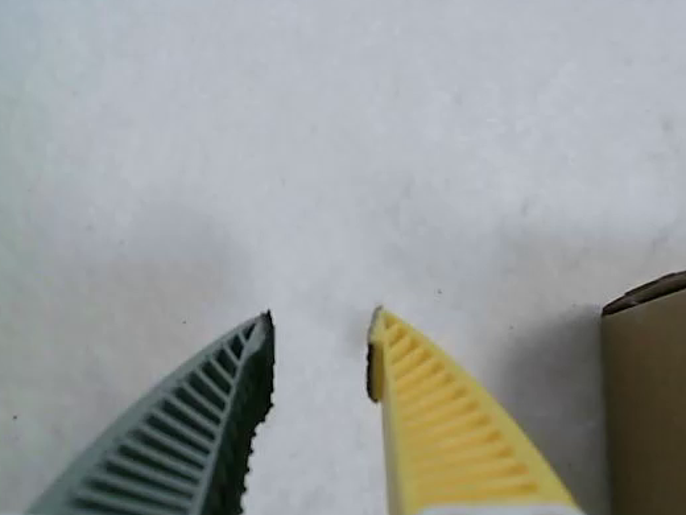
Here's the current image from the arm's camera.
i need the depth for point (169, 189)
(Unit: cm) 19.8 centimetres
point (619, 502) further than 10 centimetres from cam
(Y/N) Y
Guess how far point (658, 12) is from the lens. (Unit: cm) 23.6 centimetres
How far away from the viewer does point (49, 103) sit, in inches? 7.9 inches
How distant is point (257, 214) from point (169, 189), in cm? 3.1 centimetres
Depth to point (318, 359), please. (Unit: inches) 7.4 inches
